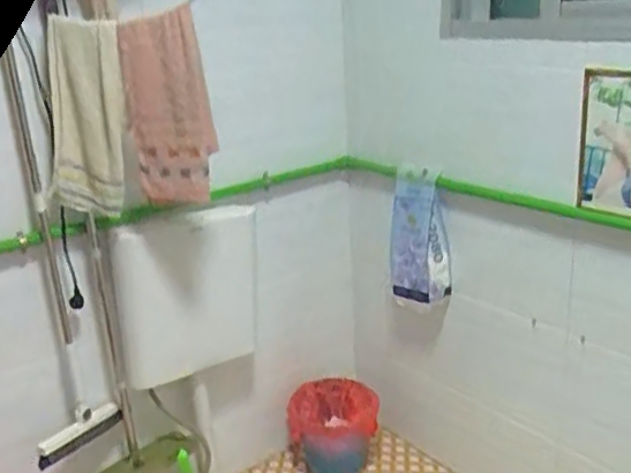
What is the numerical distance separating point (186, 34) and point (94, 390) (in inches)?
33.52

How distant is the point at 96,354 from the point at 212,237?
1.252 ft

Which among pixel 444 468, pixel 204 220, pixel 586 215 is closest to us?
pixel 586 215

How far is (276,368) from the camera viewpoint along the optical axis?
2.14 m

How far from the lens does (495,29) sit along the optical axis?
165.8 cm

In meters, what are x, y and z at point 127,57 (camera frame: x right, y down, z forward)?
(-0.371, -0.354, 1.368)

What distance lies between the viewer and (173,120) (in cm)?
140.6

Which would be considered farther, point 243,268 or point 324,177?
point 324,177

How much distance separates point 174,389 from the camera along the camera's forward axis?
174.1 cm

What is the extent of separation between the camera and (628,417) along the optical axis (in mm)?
1563

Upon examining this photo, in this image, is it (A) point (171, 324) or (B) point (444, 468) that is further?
(B) point (444, 468)

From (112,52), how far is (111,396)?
0.80 meters

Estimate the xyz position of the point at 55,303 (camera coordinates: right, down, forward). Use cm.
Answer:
(-58.1, 15.1, 155.4)

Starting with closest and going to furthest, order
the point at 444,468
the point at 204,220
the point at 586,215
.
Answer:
1. the point at 586,215
2. the point at 204,220
3. the point at 444,468

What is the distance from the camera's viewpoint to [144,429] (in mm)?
1724

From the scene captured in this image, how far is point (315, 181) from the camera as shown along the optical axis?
201.3 cm

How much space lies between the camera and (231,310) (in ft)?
5.48

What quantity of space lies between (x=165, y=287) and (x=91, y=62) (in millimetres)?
529

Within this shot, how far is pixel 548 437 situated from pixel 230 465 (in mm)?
993

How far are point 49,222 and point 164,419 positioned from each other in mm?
583

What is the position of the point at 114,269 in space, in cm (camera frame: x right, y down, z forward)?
(-46.1, 7.6, 159.6)

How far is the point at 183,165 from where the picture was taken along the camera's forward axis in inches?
56.59

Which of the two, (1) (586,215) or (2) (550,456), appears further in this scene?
(2) (550,456)
